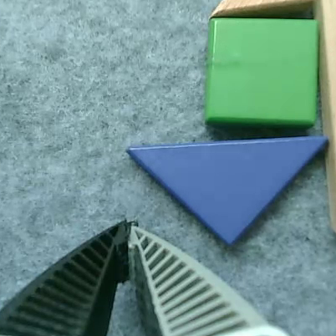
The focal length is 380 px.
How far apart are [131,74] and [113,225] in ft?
0.171

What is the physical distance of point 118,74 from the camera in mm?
131

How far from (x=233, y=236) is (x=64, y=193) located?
0.191ft

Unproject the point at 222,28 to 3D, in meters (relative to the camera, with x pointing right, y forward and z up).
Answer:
(0.017, 0.121, 0.044)

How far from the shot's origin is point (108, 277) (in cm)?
10.1

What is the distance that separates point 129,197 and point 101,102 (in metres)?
0.034

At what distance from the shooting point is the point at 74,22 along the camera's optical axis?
13.2cm

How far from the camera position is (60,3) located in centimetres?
13.3

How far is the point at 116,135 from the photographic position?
0.424ft

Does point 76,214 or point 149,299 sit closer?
point 149,299

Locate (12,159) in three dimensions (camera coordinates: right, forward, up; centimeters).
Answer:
(-5.4, 12.9, 0.3)

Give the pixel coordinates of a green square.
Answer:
(263, 70)

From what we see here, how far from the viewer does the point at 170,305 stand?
0.086 m

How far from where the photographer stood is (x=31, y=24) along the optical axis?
13.2 cm

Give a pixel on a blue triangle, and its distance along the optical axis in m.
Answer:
(231, 174), 0.118 m

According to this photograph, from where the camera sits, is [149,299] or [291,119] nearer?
[149,299]

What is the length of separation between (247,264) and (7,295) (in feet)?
0.267

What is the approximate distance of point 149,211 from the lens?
0.127m
